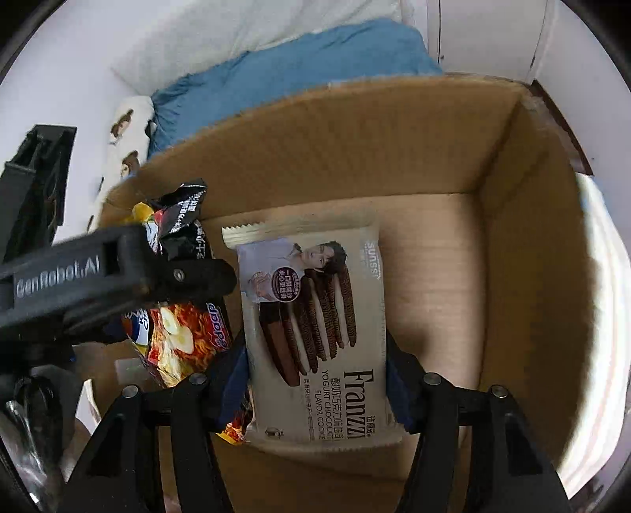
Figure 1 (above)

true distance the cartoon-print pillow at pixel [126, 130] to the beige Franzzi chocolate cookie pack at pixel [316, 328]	132.9 cm.
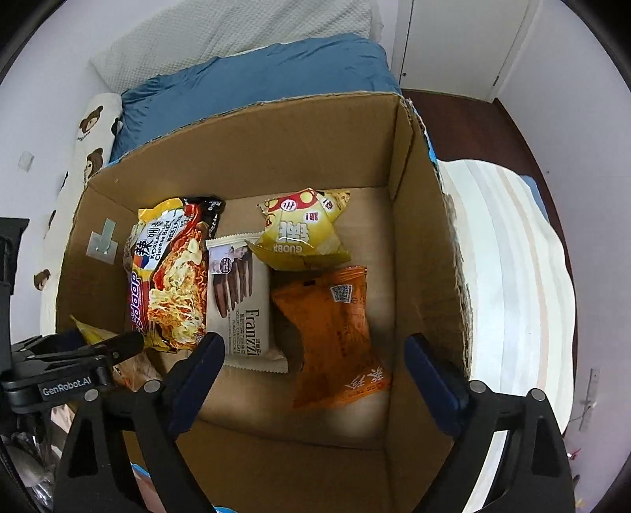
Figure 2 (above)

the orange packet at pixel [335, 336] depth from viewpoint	16.9 cm.
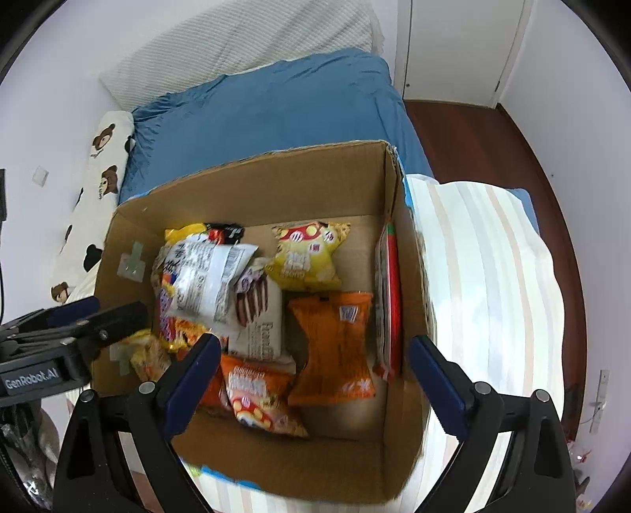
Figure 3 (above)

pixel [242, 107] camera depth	88.5 cm.
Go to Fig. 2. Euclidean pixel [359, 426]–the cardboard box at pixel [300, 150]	23.2 cm.
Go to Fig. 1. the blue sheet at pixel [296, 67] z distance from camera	75.0 cm.
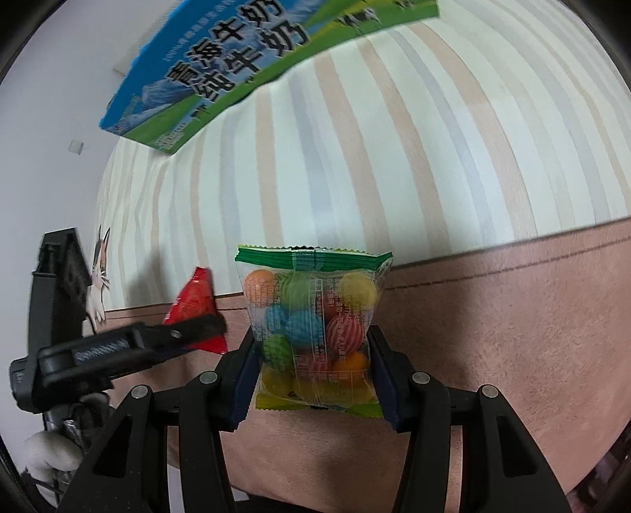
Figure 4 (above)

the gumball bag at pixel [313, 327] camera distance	9.1 cm.
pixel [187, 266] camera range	20.5 cm.
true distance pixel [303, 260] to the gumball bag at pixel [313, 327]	2.6 cm.
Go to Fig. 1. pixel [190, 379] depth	7.3 cm.
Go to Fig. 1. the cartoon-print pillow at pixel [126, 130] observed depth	79.1 cm.
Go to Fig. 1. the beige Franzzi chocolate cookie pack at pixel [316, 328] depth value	9.4 cm.
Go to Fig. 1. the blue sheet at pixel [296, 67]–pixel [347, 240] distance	103.4 cm.
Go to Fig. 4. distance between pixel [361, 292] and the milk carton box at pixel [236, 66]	21.0 cm.
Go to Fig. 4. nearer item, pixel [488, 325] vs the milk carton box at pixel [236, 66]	Pixel [488, 325].
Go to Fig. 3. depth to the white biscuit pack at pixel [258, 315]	23.5 cm.
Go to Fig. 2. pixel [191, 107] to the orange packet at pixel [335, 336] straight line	110.7 cm.
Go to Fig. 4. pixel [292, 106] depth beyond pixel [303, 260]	6.4 cm.
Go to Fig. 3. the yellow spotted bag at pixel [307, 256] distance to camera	22.1 cm.
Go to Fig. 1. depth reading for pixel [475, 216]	15.2 cm.
